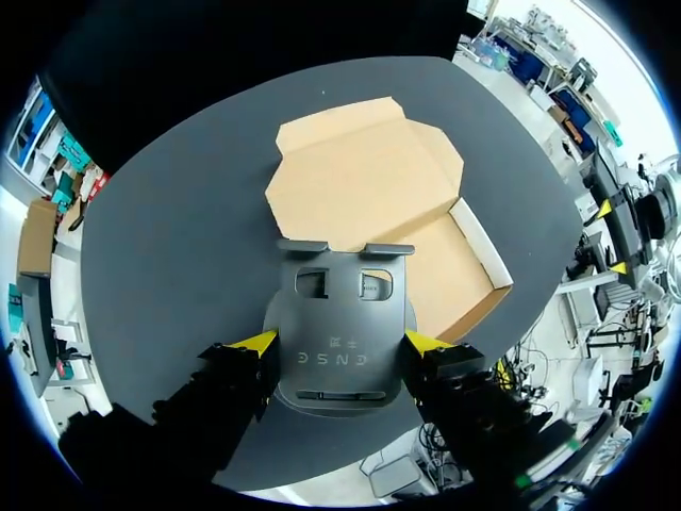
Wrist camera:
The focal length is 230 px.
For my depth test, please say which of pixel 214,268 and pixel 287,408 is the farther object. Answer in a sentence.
It would be pixel 214,268.
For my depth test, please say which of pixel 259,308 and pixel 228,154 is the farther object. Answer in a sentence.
It would be pixel 228,154.
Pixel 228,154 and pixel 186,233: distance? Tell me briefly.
Best guess: 14.6cm.
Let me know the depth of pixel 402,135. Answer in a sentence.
It's roughly 26.4cm from the lens.
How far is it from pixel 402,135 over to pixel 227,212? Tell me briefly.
Close to 26.4cm.
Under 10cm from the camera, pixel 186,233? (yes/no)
No.
